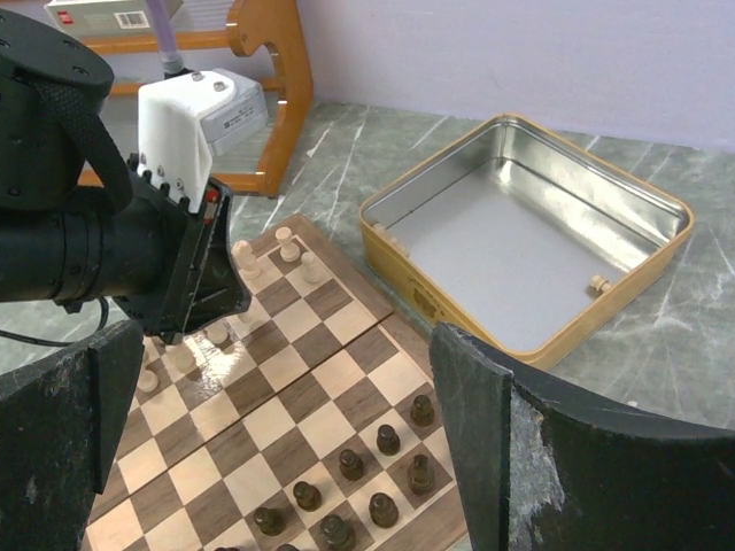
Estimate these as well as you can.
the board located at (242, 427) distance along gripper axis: 6.4 cm
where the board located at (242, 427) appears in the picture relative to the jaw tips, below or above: below
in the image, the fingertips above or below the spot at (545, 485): above
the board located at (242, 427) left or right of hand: left
